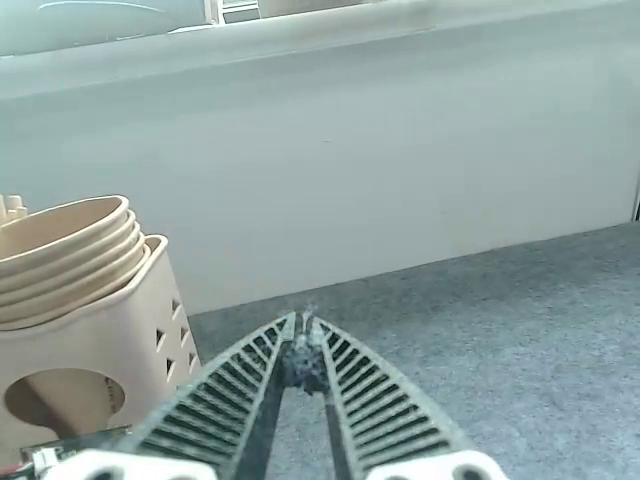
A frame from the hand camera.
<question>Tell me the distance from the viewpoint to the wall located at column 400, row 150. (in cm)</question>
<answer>approx. 45.6cm</answer>
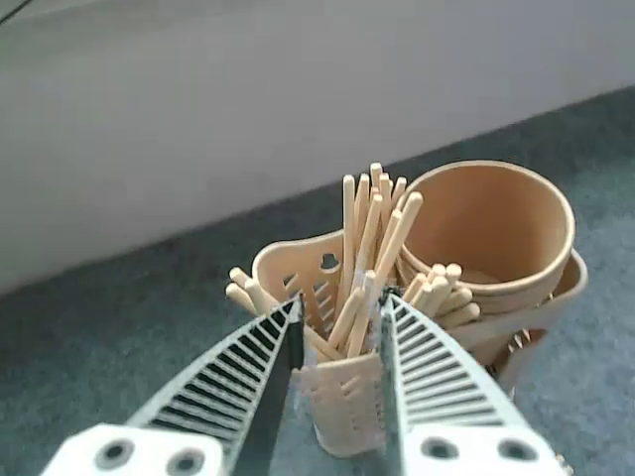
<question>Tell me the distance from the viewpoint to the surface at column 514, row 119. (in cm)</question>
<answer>approx. 51.4cm</answer>
